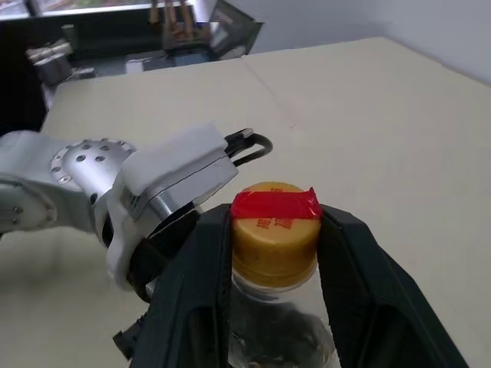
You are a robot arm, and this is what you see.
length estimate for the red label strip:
2.6 cm.
